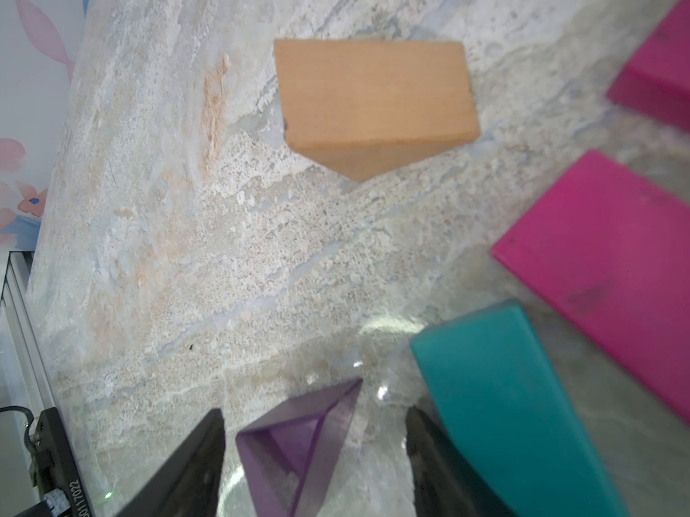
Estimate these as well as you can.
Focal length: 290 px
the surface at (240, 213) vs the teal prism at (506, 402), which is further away the surface at (240, 213)
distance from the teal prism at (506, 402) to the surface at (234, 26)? about 183 mm
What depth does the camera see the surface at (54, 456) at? about 236 mm
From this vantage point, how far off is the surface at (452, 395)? about 81 mm
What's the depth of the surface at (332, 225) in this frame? about 115 mm
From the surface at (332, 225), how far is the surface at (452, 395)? about 67 mm
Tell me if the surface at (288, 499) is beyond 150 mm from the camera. no
